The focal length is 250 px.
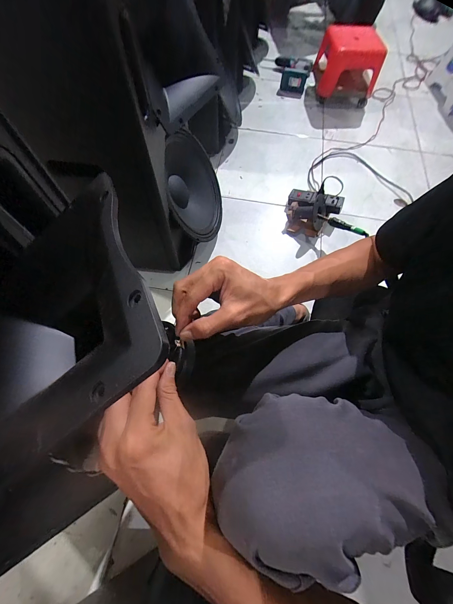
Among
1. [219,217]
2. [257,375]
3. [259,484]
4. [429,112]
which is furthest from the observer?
[429,112]

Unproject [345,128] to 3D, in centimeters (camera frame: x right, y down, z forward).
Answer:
(50.0, -72.7, 104.5)

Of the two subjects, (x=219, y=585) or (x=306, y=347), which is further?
(x=306, y=347)

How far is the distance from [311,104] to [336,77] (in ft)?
0.416

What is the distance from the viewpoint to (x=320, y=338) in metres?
0.366

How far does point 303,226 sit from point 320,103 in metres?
0.749

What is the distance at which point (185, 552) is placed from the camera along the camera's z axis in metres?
0.176

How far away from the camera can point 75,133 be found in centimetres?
39.1

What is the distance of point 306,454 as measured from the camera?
5.84 inches

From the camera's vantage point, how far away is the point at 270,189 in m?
0.916

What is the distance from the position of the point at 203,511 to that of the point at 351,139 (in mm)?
1280

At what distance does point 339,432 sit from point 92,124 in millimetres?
498

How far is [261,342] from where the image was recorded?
1.092 ft

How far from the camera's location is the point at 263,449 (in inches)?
6.11

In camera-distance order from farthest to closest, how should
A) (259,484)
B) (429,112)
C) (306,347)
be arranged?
1. (429,112)
2. (306,347)
3. (259,484)

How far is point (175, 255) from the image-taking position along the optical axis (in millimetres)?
668

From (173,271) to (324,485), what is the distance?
0.669 meters

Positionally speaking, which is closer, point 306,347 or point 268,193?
point 306,347

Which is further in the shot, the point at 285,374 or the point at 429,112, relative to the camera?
the point at 429,112

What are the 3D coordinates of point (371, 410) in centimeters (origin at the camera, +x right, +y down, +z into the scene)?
(20.2, 15.0, 34.6)

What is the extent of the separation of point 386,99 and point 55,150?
1413 millimetres

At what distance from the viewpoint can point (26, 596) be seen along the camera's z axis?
0.463 meters

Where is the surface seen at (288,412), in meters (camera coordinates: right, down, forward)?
(0.043, 0.077, 0.172)
